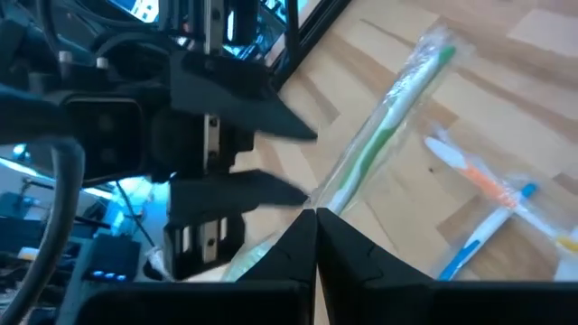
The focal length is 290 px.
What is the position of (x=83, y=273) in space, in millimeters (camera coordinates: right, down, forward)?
(-2177, 1133, 3039)

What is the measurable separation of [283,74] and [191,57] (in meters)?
0.484

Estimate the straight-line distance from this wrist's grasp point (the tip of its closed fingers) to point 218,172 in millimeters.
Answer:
93

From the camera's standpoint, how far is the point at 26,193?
11.705 ft

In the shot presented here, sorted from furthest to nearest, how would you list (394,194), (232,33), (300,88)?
1. (300,88)
2. (394,194)
3. (232,33)

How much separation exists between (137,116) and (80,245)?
405.6cm

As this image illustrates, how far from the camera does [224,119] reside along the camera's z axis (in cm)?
14.4

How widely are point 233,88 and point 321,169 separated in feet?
0.912

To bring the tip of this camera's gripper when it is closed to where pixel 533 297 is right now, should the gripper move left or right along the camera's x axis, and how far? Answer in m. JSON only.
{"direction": "right", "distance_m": 0.019}

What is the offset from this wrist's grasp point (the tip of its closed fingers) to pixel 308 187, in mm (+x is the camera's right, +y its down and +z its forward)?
(16, 13, 318)

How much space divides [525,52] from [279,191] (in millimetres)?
287

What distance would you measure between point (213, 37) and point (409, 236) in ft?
0.802

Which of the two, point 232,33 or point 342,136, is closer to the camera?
point 232,33

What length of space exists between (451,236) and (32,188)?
4.803 metres

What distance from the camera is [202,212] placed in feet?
0.543

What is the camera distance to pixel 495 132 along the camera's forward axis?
0.264 metres

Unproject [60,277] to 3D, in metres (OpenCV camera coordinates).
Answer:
(-2.431, 1.189, 3.060)

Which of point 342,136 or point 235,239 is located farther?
point 342,136

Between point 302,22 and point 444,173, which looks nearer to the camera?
point 444,173

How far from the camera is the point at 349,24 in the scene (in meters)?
0.524

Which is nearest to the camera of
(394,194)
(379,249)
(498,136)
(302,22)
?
(379,249)

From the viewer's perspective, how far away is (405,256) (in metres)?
0.279

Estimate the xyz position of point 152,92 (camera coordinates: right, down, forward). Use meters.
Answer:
(-0.080, -0.042, 0.169)

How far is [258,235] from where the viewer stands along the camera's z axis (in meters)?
0.470

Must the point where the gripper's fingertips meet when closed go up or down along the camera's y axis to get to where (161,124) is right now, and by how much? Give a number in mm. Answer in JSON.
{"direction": "up", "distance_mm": 43}

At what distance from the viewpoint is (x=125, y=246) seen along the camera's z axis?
3.395 metres

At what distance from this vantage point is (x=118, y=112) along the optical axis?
16.0cm
